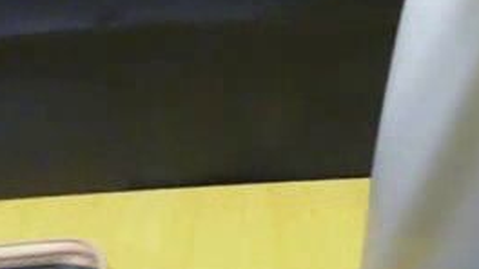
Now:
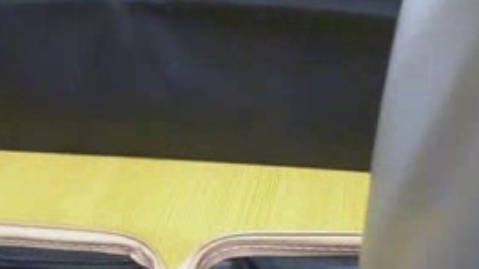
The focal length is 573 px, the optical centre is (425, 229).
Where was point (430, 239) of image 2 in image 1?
moved
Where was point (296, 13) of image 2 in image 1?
out of view
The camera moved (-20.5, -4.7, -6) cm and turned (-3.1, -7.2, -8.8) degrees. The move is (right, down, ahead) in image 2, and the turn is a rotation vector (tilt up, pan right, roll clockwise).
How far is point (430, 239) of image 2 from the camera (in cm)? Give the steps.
Match in image 1: it moved, so can't triangulate
Estimated depth ≈ 7.2 cm
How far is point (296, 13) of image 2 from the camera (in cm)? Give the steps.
Match in image 1: out of view, so can't triangulate
Estimated depth ≈ 43.6 cm
